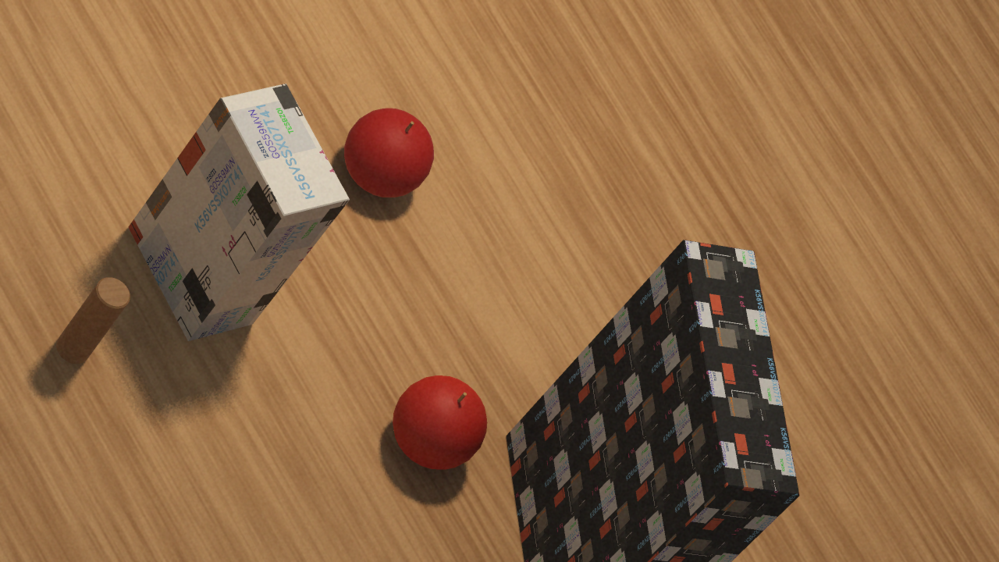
### Any idea how far the spot at (556, 510) is from the cylinder at (93, 320)? [feet] Roughly is fine. Write numbers in words.
One foot

### What's the spatial distance between the spot at (805, 368) and the spot at (140, 213)? [feet] Roughly is fine. Write numbers in words.
Two feet

### The box at (238, 211) is how far from the spot at (805, 299)? [feet] Roughly is fine. Write numbers in words.
Two feet

### Which is closer to the camera if you compare the spot at (989, 371) and the cylinder at (93, 320)?
The cylinder at (93, 320)

### Give the depth of the box at (238, 211) relative to the camera. [feet] Roughly is fine. Write numbers in words.
Nine feet

